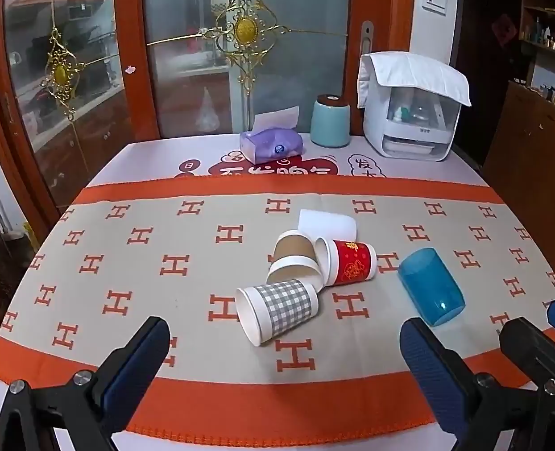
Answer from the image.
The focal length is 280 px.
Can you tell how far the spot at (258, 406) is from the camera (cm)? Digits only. 25.4
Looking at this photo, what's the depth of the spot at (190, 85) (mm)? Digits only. 738
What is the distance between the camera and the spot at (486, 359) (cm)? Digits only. 27.1
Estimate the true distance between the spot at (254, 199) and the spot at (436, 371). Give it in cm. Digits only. 49.2
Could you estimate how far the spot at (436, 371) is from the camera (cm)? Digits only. 7.1
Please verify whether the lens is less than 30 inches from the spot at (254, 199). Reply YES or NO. YES
